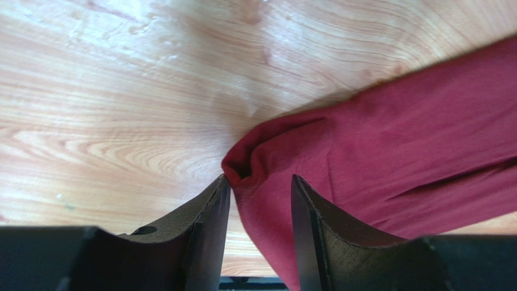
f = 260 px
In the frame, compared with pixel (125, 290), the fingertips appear higher.
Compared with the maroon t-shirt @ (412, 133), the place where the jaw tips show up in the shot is lower.
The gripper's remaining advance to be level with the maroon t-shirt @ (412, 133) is 47 millimeters.
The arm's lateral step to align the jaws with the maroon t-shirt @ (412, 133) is 108 millimeters to the right.
